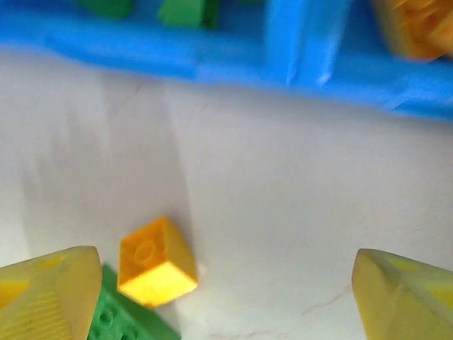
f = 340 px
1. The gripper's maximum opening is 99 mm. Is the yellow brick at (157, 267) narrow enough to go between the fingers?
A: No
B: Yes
B
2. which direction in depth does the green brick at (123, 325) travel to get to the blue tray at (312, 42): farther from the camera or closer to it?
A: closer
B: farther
A
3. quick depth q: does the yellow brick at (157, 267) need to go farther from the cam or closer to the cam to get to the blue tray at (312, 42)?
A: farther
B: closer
B
